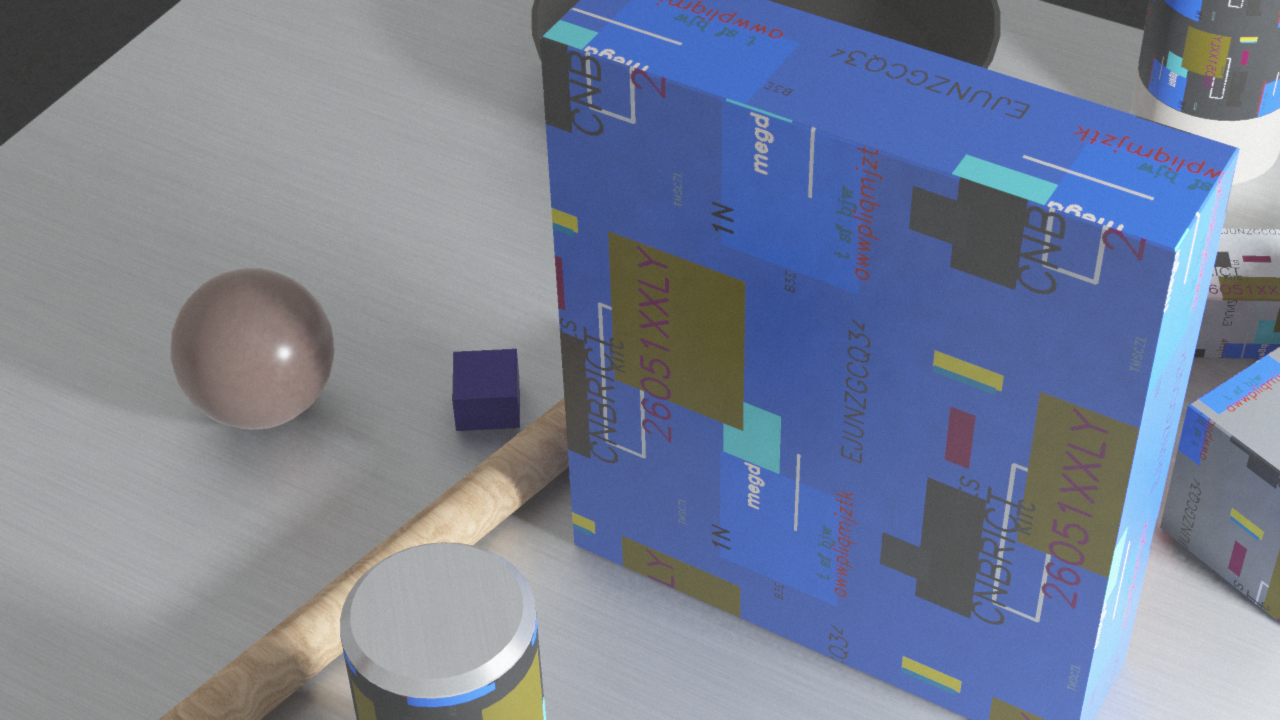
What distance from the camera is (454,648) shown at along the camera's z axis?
2.270 ft

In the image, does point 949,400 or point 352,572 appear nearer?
point 949,400

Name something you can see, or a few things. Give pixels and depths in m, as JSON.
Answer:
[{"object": "ball", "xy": [252, 348], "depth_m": 0.887}]

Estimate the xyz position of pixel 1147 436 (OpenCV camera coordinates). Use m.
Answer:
(0.166, 0.025, 0.689)

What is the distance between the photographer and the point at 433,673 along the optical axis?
0.685m

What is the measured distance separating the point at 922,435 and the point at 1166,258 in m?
0.132

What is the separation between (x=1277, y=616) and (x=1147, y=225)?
280mm

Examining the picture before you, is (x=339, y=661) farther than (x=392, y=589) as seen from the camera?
Yes

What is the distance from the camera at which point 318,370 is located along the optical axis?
2.979 feet

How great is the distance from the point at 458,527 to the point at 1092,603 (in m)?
0.266

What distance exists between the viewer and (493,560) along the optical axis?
719 millimetres

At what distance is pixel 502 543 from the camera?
2.903 feet

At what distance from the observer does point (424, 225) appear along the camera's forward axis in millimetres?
1033

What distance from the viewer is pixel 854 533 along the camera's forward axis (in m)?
0.779

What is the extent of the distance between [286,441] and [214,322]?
70mm

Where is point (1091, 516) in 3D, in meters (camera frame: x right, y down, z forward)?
(0.152, 0.053, 0.707)

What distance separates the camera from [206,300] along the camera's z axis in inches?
35.33
